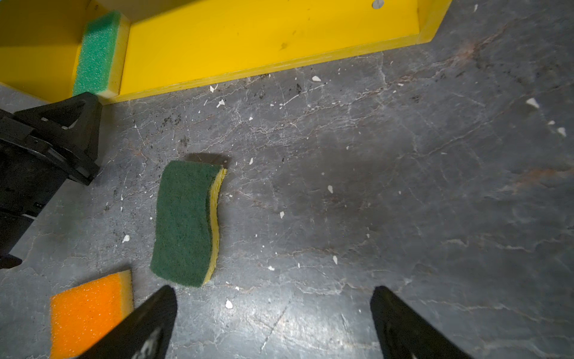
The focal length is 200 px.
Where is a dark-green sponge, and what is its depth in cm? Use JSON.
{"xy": [186, 247], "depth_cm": 19.4}
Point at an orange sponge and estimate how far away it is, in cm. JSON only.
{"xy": [90, 308], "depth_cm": 22.9}
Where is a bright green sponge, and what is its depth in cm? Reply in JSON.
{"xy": [104, 41], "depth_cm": 27.8}
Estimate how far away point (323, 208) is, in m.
0.18
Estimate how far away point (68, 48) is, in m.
0.33
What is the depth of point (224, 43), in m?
0.23
